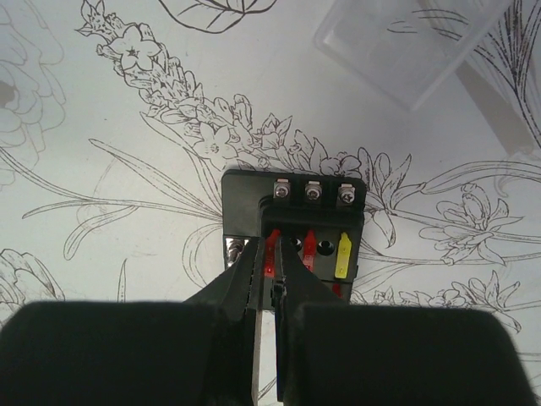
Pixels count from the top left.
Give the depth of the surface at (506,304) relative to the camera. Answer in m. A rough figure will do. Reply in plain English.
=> The surface at (506,304) sits 0.18 metres from the camera.
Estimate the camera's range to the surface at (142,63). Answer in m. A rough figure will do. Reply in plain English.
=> From where the picture was taken, the surface at (142,63) is about 0.15 metres away.
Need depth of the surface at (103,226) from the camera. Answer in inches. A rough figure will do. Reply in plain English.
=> The surface at (103,226) lies at roughly 7 inches from the camera.
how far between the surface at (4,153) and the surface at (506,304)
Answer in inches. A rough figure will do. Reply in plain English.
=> Between the surface at (4,153) and the surface at (506,304), the distance is 11 inches.
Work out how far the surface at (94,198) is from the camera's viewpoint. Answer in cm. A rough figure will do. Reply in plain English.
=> The camera is separated from the surface at (94,198) by 18 centimetres.
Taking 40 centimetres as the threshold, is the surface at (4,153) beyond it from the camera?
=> no
